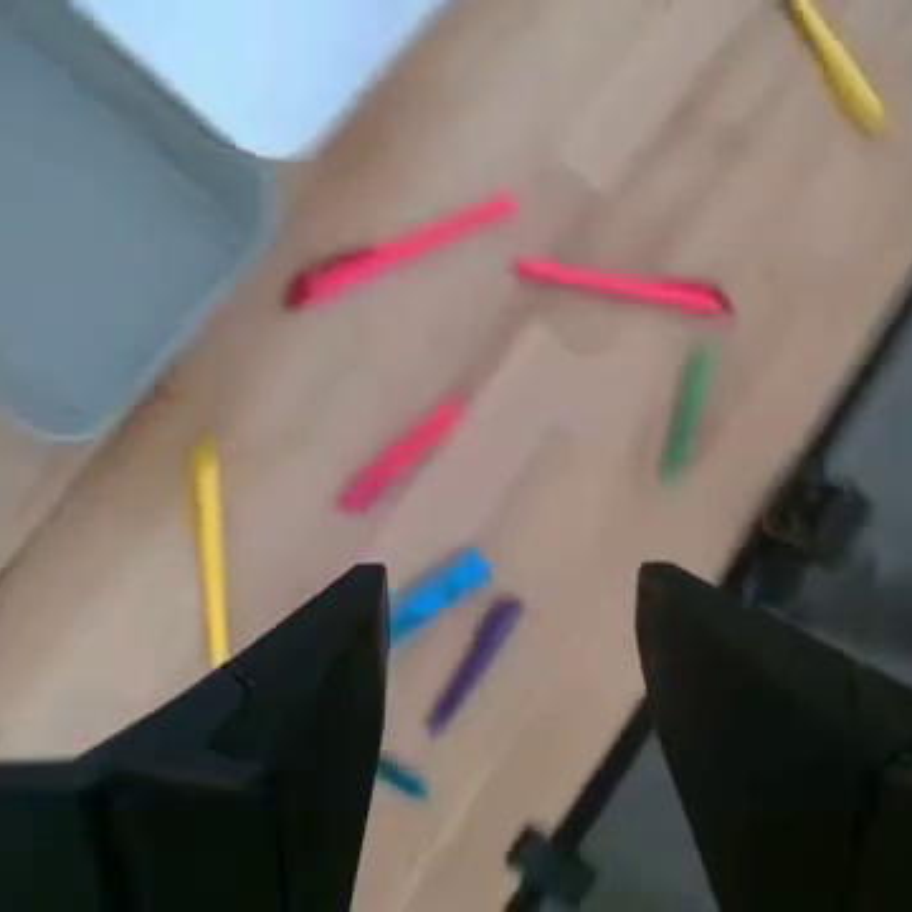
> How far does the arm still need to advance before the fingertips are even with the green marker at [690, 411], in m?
About 0.375 m.
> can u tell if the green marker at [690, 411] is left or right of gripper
Right.
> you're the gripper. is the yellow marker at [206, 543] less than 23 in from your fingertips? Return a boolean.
True
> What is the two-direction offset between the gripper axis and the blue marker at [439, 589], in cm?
Left 1.4 cm; down 15.5 cm.
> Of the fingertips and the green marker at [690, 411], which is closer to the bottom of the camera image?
The fingertips.
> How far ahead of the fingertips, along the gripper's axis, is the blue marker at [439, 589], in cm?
About 29.0 cm.
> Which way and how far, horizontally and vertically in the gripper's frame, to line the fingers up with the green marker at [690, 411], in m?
Right 0.135 m; down 0.083 m.
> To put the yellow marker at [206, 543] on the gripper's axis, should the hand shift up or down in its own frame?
Down.
